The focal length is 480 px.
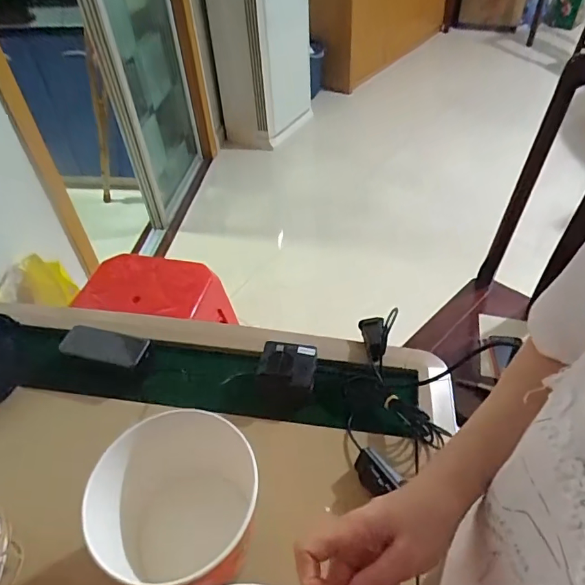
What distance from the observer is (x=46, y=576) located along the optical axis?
525 millimetres

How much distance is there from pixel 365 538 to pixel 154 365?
18.77 inches

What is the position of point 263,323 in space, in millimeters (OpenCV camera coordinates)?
(-156, 166, 2515)

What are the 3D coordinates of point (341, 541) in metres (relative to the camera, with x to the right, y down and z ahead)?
(0.033, 0.168, 0.321)

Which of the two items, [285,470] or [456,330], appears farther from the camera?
[456,330]

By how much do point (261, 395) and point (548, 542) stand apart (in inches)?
17.33

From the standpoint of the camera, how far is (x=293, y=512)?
57.1cm

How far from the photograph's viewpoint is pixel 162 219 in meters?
2.337

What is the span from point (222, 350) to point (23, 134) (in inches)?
39.07

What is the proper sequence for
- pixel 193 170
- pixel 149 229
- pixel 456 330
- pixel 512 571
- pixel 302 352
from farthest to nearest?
pixel 193 170, pixel 149 229, pixel 456 330, pixel 302 352, pixel 512 571

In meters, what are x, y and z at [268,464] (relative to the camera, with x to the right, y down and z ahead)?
(-0.031, 0.222, 0.612)

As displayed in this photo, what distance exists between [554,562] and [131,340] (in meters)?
0.608

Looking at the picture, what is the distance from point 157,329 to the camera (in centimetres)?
77.8

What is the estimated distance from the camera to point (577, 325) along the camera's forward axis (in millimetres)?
355

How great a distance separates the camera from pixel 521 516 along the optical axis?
0.938 feet

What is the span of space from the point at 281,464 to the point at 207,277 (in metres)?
0.610

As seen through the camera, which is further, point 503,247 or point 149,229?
point 149,229

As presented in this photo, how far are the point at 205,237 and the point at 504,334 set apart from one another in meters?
1.478

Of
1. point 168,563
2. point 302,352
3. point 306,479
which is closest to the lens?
point 168,563

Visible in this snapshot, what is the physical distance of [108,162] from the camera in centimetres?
255.7

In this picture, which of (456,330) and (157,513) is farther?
(456,330)

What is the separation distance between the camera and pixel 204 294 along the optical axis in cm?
112.8

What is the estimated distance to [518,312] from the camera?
3.986 feet
